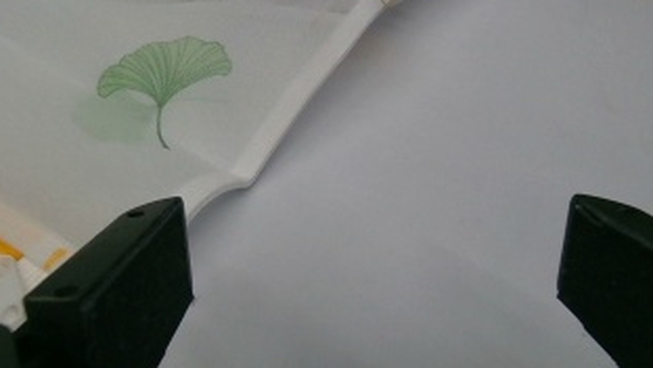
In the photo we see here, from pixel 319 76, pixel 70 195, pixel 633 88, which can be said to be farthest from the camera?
pixel 633 88

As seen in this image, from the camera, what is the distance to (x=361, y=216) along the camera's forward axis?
172 mm

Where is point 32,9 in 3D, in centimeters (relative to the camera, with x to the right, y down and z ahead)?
(-14.1, -8.4, 22.1)

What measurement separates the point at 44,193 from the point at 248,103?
0.262 ft

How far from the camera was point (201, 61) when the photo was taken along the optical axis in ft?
0.65

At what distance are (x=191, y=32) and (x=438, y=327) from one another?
165mm

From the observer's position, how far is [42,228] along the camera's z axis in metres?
0.15

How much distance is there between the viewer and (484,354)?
143 mm

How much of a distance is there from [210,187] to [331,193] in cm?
4.7

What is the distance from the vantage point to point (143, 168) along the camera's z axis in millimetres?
168

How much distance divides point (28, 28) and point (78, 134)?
0.08 meters

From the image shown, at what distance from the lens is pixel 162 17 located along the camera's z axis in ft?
0.72

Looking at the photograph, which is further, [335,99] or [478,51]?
[478,51]

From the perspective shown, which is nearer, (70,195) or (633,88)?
(70,195)

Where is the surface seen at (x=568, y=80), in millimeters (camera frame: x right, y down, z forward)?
(137, -59, 254)

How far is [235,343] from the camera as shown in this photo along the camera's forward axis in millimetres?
136

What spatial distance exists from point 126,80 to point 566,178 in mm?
196

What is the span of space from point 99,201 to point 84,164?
19mm

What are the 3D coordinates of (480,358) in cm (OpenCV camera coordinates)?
(4.8, 5.5, 14.1)

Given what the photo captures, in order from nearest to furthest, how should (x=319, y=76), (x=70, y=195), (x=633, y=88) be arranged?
(x=70, y=195) → (x=319, y=76) → (x=633, y=88)

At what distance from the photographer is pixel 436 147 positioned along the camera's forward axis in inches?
7.98

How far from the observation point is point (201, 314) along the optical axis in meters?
0.14

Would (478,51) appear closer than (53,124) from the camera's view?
No
